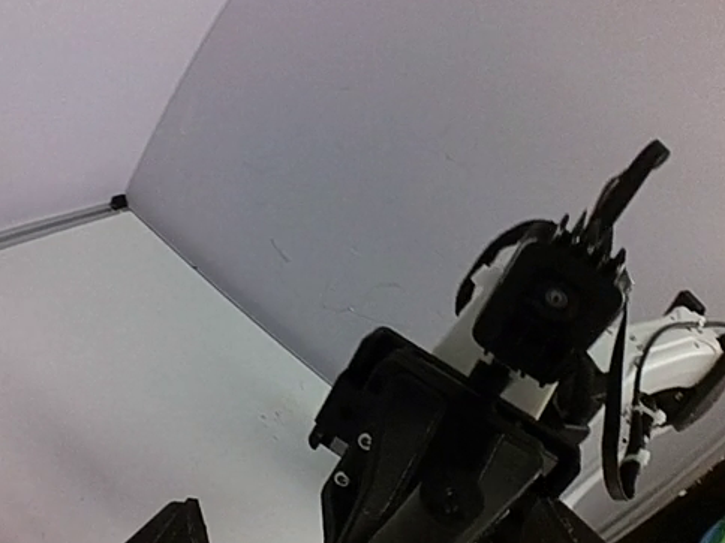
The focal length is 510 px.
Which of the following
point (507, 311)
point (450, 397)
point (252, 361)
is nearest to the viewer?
point (507, 311)

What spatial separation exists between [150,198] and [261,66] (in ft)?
1.011

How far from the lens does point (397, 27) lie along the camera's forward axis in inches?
25.56

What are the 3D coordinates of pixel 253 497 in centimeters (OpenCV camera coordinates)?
(-12.4, 25.7, 53.4)

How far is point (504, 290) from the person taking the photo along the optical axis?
0.153 meters

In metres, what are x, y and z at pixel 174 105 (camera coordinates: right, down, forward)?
(-0.313, -0.276, 0.780)

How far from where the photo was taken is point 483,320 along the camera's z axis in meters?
0.161

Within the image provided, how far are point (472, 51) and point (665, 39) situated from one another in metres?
0.269

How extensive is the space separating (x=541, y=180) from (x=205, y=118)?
1.712 feet

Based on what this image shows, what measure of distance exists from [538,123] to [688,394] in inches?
15.50

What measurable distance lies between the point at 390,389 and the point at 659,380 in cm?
31.4

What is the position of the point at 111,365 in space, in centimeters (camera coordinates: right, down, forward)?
(-30.1, 11.3, 55.5)

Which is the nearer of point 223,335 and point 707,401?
point 707,401

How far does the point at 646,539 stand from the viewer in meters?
1.290

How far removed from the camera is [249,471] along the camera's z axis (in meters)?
0.560

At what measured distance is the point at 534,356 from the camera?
6.22 inches

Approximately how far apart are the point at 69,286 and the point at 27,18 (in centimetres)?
34.4

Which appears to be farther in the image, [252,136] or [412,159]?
[252,136]

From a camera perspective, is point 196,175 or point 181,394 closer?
point 181,394

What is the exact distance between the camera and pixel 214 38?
729 mm

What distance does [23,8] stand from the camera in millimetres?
407

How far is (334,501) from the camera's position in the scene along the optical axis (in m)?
0.175

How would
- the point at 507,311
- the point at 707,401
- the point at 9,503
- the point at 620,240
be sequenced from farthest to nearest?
the point at 620,240
the point at 707,401
the point at 9,503
the point at 507,311
